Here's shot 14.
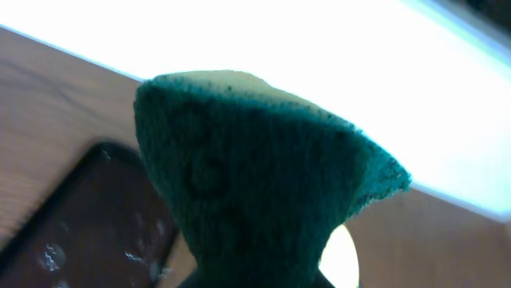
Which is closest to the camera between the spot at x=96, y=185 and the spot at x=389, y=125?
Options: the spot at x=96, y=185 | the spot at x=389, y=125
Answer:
the spot at x=96, y=185
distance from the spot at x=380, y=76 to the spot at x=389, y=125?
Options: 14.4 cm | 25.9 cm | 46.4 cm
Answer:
14.4 cm
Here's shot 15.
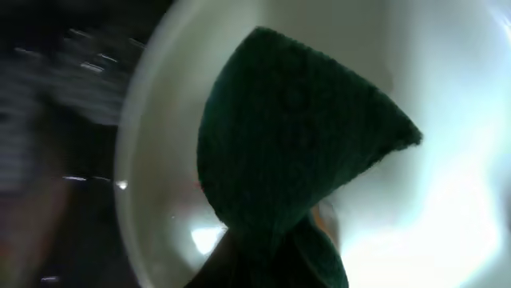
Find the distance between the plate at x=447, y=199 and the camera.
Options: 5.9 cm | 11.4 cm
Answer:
11.4 cm
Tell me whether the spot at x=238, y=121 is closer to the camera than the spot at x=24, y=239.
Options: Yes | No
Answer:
Yes
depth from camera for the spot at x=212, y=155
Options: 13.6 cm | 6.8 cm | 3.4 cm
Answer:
6.8 cm
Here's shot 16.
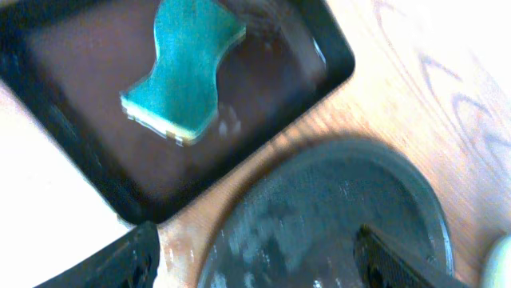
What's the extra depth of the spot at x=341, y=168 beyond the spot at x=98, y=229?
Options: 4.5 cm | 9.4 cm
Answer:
9.4 cm
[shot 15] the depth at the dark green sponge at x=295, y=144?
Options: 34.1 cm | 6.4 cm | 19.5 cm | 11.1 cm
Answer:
6.4 cm
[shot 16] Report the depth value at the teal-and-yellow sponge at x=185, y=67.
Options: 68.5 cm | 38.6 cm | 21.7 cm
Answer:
21.7 cm
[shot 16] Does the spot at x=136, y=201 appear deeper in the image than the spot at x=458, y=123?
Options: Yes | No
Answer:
No
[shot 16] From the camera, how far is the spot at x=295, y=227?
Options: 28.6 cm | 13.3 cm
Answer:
28.6 cm
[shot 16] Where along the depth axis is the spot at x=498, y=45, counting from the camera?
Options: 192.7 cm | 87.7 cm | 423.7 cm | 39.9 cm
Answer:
39.9 cm
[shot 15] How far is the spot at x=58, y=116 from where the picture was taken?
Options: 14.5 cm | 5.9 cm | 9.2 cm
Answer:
9.2 cm
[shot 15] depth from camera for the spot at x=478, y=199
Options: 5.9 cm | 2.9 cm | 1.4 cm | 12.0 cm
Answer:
12.0 cm
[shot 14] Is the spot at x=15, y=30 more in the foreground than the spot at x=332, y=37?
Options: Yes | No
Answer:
No
